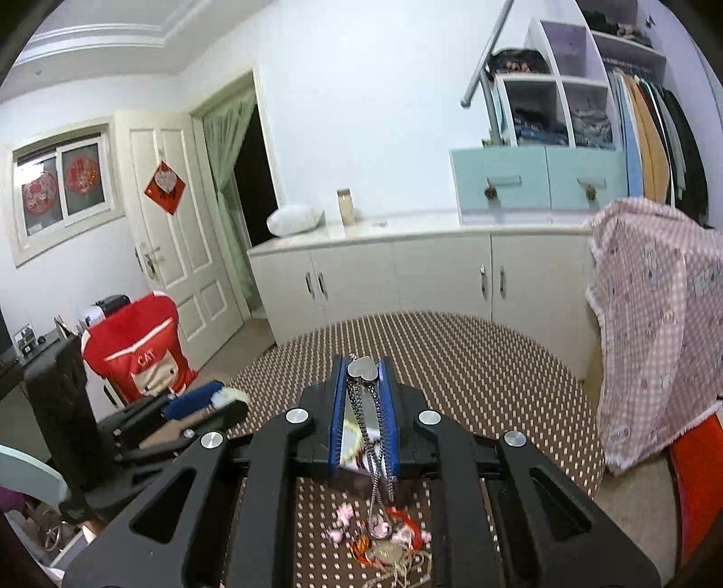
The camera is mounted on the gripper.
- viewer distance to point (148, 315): 83.9 centimetres
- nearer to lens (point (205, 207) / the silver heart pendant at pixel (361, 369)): the silver heart pendant at pixel (361, 369)
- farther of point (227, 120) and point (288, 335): point (227, 120)
